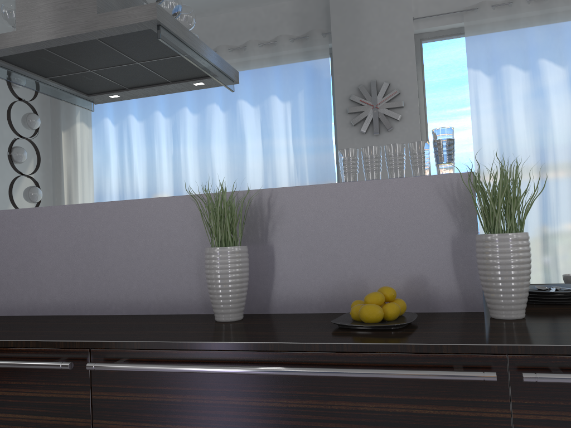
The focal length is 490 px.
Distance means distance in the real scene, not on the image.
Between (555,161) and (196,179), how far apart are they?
3.33 m

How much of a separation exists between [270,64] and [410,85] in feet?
4.65

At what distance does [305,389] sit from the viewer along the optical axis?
1.23 meters

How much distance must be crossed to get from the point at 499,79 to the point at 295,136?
6.17ft

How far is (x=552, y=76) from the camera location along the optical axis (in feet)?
13.9

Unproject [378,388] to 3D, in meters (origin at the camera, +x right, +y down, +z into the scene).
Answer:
(0.22, 0.42, 1.18)

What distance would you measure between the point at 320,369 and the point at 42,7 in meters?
1.97

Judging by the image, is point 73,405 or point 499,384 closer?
point 499,384

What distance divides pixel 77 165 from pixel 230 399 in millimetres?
4877

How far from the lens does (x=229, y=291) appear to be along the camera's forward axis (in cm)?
161

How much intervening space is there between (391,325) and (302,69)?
3946 mm

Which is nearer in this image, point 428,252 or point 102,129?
point 428,252

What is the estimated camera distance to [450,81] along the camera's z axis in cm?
463

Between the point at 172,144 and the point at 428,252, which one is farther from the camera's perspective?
the point at 172,144

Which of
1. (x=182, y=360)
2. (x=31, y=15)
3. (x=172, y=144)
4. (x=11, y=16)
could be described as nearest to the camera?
(x=182, y=360)

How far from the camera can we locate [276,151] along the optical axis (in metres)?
4.90

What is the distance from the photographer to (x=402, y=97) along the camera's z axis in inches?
176

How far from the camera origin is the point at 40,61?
2.41m

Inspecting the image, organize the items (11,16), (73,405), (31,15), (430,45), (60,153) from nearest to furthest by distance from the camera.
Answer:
1. (73,405)
2. (31,15)
3. (11,16)
4. (430,45)
5. (60,153)

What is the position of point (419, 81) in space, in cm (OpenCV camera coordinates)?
(127, -126, 469)

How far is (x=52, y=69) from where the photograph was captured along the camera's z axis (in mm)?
2530

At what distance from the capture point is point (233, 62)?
16.6ft

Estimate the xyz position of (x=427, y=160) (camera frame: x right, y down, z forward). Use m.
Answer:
(0.48, -0.18, 1.65)
